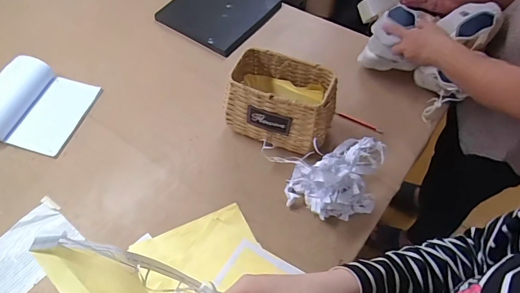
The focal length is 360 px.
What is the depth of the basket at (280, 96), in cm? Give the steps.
Edges: (228, 85), (333, 117)
True span ≈ 27.7 cm
Span in the image = √((333 − 228)² + (117 − 85)²) = 110 px
Distance = focal length × true span ÷ span in the image = 360 × 27.7 ÷ 110 = 90.7 cm
